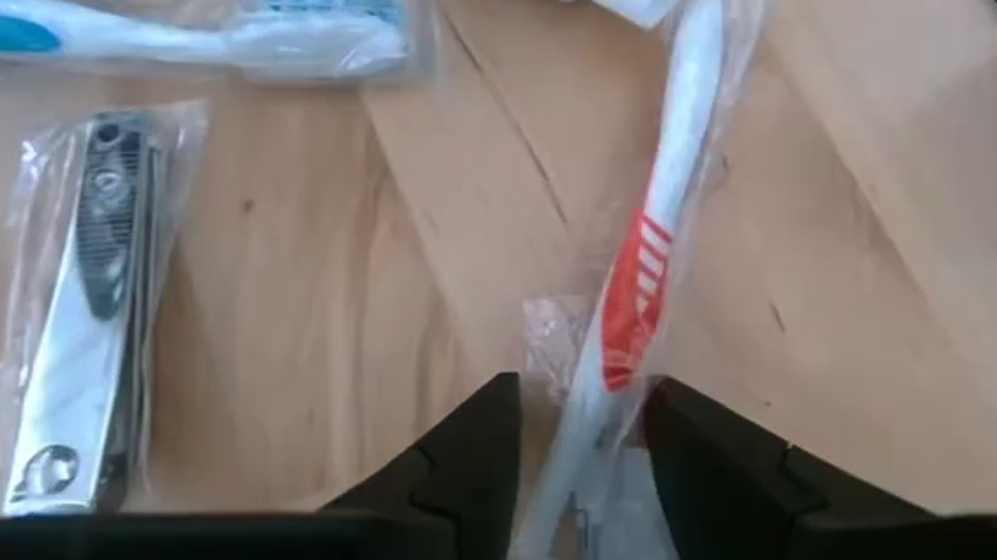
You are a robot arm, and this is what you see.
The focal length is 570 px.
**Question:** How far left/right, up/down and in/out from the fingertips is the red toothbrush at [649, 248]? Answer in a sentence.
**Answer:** The arm brings its fingertips to the red toothbrush at [649, 248] by translating the gripper 0.4 inches right, 1.2 inches up and 0.0 inches back.

